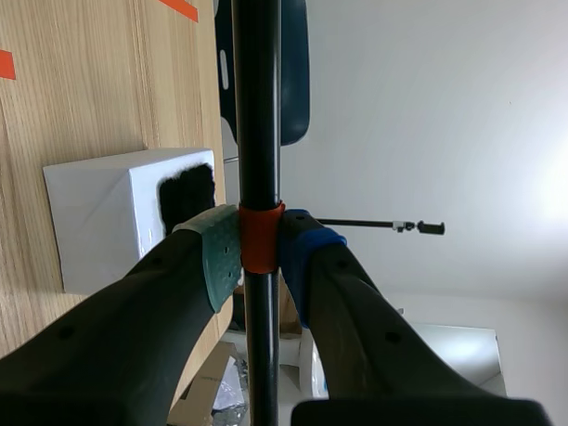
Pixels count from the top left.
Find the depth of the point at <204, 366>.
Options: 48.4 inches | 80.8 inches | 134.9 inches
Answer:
80.8 inches
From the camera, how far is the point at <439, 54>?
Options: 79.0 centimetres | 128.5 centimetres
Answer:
128.5 centimetres
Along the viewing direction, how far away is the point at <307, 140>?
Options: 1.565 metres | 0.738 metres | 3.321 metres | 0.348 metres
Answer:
1.565 metres
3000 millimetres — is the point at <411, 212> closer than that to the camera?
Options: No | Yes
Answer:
Yes
